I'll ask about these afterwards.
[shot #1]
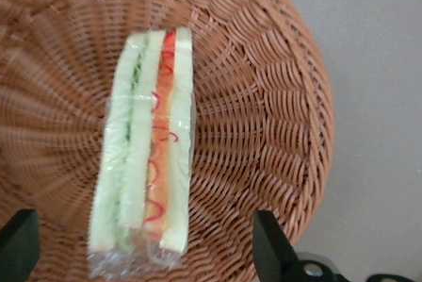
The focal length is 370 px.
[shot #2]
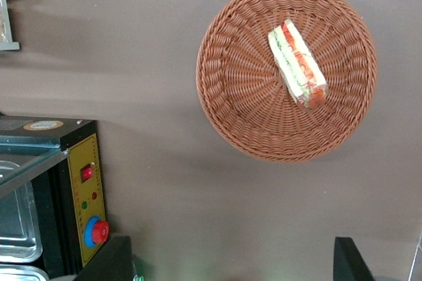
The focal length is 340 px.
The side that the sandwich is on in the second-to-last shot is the left.
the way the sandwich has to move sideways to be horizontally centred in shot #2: left.
